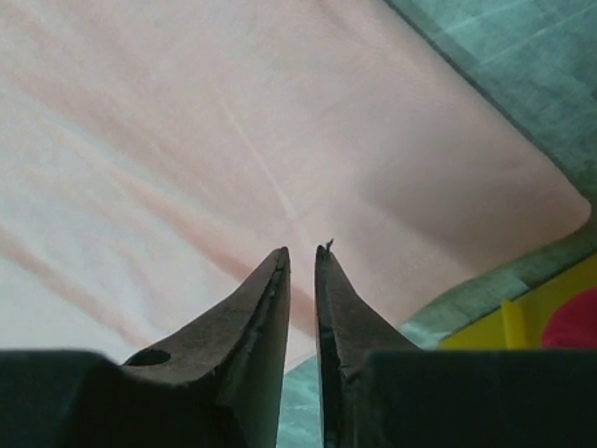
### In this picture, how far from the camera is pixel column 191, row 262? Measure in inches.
9.0 in

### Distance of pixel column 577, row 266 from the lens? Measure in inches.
7.2 in

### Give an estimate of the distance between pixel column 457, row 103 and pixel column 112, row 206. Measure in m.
0.141 m

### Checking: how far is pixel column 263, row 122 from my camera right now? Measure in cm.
17.7 cm

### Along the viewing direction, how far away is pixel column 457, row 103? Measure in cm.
15.8 cm

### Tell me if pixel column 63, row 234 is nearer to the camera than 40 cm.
Yes

